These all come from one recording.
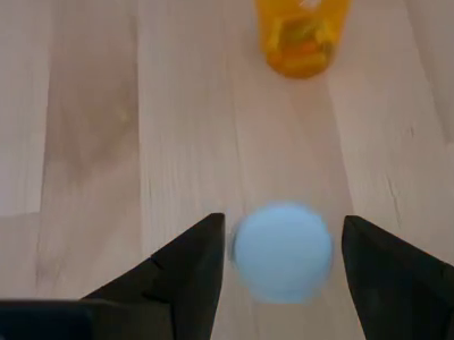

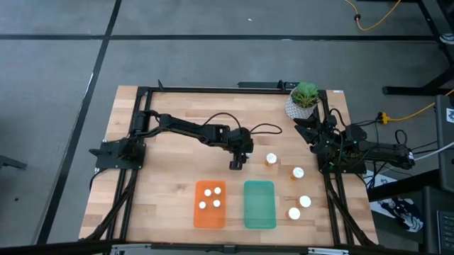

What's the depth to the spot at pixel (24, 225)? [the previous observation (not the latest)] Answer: 7.0 inches.
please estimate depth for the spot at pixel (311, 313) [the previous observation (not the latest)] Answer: 5.9 inches.
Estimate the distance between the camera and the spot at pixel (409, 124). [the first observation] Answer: 6.6 inches.
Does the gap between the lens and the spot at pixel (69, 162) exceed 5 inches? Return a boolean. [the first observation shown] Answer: True
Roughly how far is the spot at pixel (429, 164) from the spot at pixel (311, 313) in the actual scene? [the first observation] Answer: 3.3 inches.
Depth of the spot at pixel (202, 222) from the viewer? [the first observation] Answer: 3.9 inches.
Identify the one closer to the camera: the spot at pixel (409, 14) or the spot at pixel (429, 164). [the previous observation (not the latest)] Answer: The spot at pixel (429, 164).
